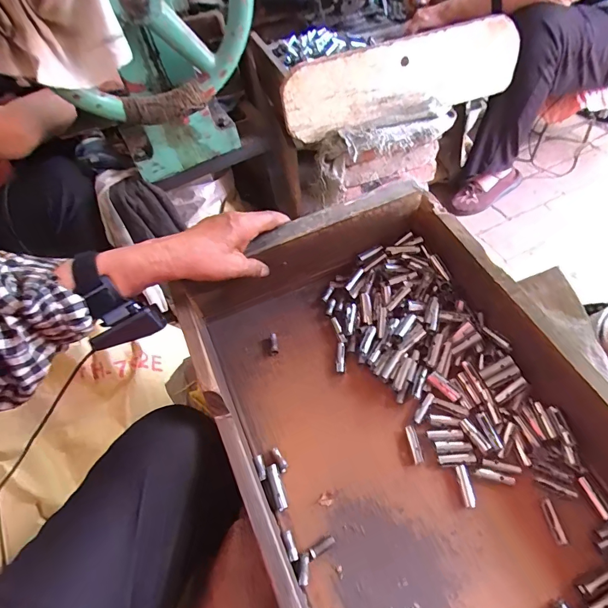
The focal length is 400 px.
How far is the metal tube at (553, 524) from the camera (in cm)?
37.2
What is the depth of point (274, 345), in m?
0.487
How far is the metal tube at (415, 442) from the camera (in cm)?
41.4
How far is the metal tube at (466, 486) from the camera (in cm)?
39.1
